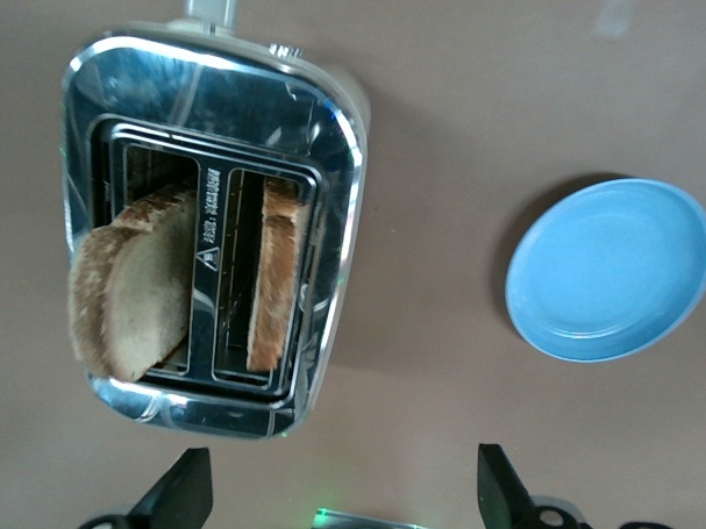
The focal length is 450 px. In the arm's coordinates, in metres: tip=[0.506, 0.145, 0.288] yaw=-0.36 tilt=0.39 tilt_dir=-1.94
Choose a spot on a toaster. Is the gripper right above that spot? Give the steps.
Toaster: at (177, 101)
Where the gripper would land: (364, 206)
Gap right in the picture ≈ -0.080 m
Gap up in the picture ≈ 0.112 m
Picture right, in the arm's axes = (cos(yaw), sin(yaw)) = (cos(-0.36), sin(-0.36)) = (0.936, -0.352)
Picture up, in the arm's axes = (-sin(yaw), cos(yaw)) = (0.352, 0.936)
Move = gap right * picture right + gap up * picture up = -0.080 * (0.936, -0.352) + 0.112 * (0.352, 0.936) = (-0.035, 0.133) m
New position = tip + move = (0.506, 0.145) + (-0.035, 0.133) = (0.471, 0.278) m
Length of the move = sqrt((-0.035)^2 + 0.133^2) = 0.138 m
Lined up (within 0.02 m)? 0.138 >= 0.02, so no
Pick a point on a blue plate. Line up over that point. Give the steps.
Blue plate: at (608, 272)
Where the gripper would land: (364, 206)
Gap right in the picture ≈ 0.245 m
Gap up in the picture ≈ -0.072 m
Picture right, in the arm's axes = (cos(yaw), sin(yaw)) = (cos(-0.36), sin(-0.36)) = (0.936, -0.352)
Picture up, in the arm's axes = (-sin(yaw), cos(yaw)) = (0.352, 0.936)
Move = gap right * picture right + gap up * picture up = 0.245 * (0.936, -0.352) + (-0.072) * (0.352, 0.936) = (0.204, -0.154) m
New position = tip + move = (0.506, 0.145) + (0.204, -0.154) = (0.710, -0.009) m
Length of the move = sqrt(0.204^2 + (-0.154)^2) = 0.256 m
Lined up already (within 0.02 m)? 0.256 >= 0.02, so no
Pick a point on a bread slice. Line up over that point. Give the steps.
Bread slice: at (133, 267)
Where the gripper would land: (364, 206)
Gap right in the picture ≈ -0.109 m
Gap up in the picture ≈ 0.037 m (measured parallel to the ground, though from here the point appears below the landing spot)
Picture right, in the arm's axes = (cos(yaw), sin(yaw)) = (cos(-0.36), sin(-0.36)) = (0.936, -0.352)
Picture up, in the arm's axes = (-sin(yaw), cos(yaw)) = (0.352, 0.936)
Move = gap right * picture right + gap up * picture up = -0.109 * (0.936, -0.352) + 0.037 * (0.352, 0.936) = (-0.089, 0.073) m
New position = tip + move = (0.506, 0.145) + (-0.089, 0.073) = (0.417, 0.218) m
Length of the move = sqrt((-0.089)^2 + 0.073^2) = 0.115 m
Lined up already (within 0.02 m)? 0.115 >= 0.02, so no
